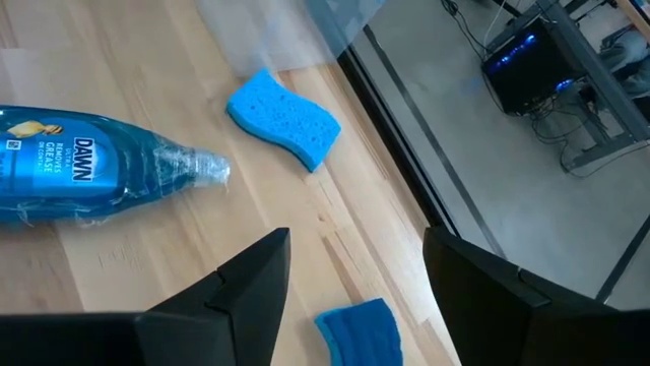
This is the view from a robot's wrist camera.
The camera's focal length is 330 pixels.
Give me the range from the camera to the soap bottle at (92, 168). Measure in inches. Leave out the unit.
8.1
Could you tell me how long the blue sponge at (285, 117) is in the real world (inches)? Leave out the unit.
4.2
